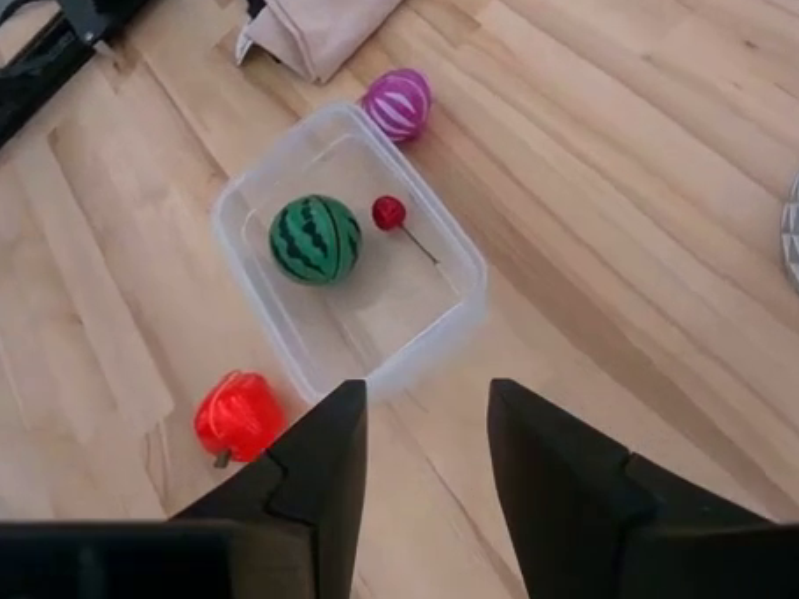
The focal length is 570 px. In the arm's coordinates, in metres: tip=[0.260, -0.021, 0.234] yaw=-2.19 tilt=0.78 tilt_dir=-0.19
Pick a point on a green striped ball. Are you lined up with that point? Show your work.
Green striped ball: pixel (313, 230)
Spot straight below the gripper: (570, 470)
Gap right in the picture ≈ -0.135 m
Gap up in the picture ≈ 0.147 m
Picture right, in the arm's axes = (cos(yaw), sin(yaw)) = (cos(-2.19), sin(-2.19)) = (-0.580, -0.814)
Picture up, in the arm's axes = (-sin(yaw), cos(yaw)) = (0.814, -0.580)
Move = gap right × picture right + gap up × picture up = -0.135 × (-0.580, -0.814) + 0.147 × (0.814, -0.580) = (0.198, 0.025) m
Goal = tip + move = (0.260, -0.021) + (0.198, 0.025) = (0.458, 0.004) m
Distance to move = √(0.198² + 0.025²) = 0.200 m
Lined up (within 0.02 m)? 0.200 ≥ 0.02, so no
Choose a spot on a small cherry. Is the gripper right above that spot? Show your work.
Small cherry: pixel (388, 211)
Spot straight below the gripper: (570, 470)
Gap right in the picture ≈ -0.102 m
Gap up in the picture ≈ 0.176 m
Picture right, in the arm's axes = (cos(yaw), sin(yaw)) = (cos(-2.19), sin(-2.19)) = (-0.580, -0.814)
Picture up, in the arm's axes = (-sin(yaw), cos(yaw)) = (0.814, -0.580)
Move = gap right × picture right + gap up × picture up = -0.102 × (-0.580, -0.814) + 0.176 × (0.814, -0.580) = (0.202, -0.019) m
Goal = tip + move = (0.260, -0.021) + (0.202, -0.019) = (0.462, -0.040) m
Distance to move = √(0.202² + (-0.019)²) = 0.203 m
Lined up (within 0.02 m)? 0.203 ≥ 0.02, so no
